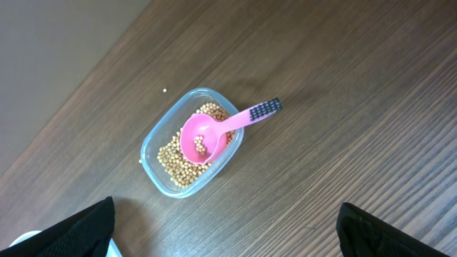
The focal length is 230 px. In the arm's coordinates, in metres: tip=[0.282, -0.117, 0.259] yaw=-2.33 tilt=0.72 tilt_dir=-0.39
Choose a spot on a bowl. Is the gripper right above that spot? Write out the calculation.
Bowl: pixel (201, 96)
Going straight down, the gripper lands at: (281, 192)
Error right in the picture: about -0.109 m
Error up in the picture: about 0.142 m
Picture right, in the arm's axes = (cos(yaw), sin(yaw)) = (cos(-2.33), sin(-2.33)) = (-0.688, -0.725)
Picture up, in the arm's axes = (-sin(yaw), cos(yaw)) = (0.725, -0.688)
Move = error right * picture right + error up * picture up = -0.109 * (-0.688, -0.725) + 0.142 * (0.725, -0.688) = (0.178, -0.019) m
Goal = tip + move = (0.282, -0.117) + (0.178, -0.019) = (0.460, -0.136) m
Distance to move = sqrt(0.178^2 + (-0.019)^2) = 0.179 m
Lined up (within 0.02 m)? 0.179 >= 0.02, so no
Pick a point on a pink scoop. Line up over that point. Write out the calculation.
Pink scoop: pixel (202, 125)
Going straight down, the gripper lands at: (281, 192)
Error right in the picture: about -0.114 m
Error up in the picture: about 0.101 m
Picture right, in the arm's axes = (cos(yaw), sin(yaw)) = (cos(-2.33), sin(-2.33)) = (-0.688, -0.725)
Picture up, in the arm's axes = (-sin(yaw), cos(yaw)) = (0.725, -0.688)
Move = error right * picture right + error up * picture up = -0.114 * (-0.688, -0.725) + 0.101 * (0.725, -0.688) = (0.152, 0.013) m
Goal = tip + move = (0.282, -0.117) + (0.152, 0.013) = (0.434, -0.104) m
Distance to move = sqrt(0.152^2 + 0.013^2) = 0.153 m
Lined up before moving (within 0.02 m)? 0.153 >= 0.02, so no
